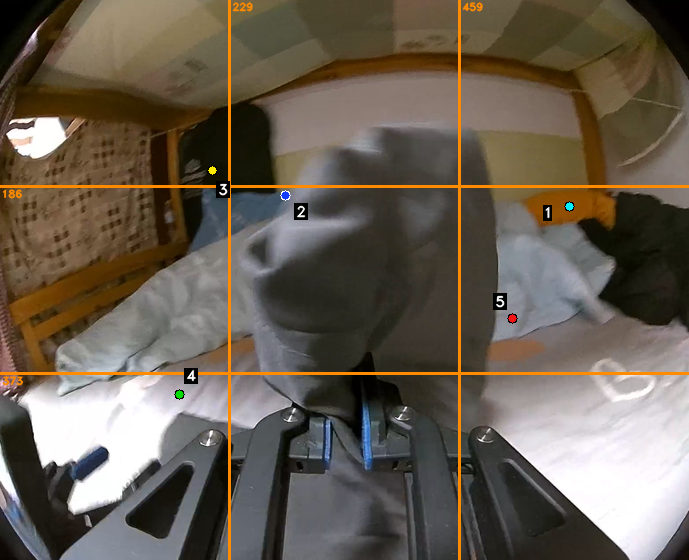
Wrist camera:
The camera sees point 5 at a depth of 0.465 metres.
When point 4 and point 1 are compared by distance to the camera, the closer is point 4.
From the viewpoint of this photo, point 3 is 1.041 metres away.
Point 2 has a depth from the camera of 1.064 metres.
